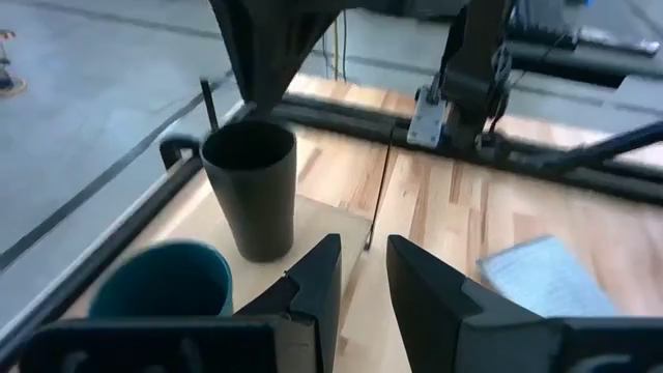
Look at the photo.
Give me the range from the camera to the spot at (88, 241). Answer in m. A rough figure will do. Number only.

1.39

Give me the range from the camera to the spot at (177, 237). Answer in m. A rough figure will do. Number only.

0.36

Give me the range from the camera to the spot at (598, 154). Answer in m. A rough figure will do. Number only.

0.47

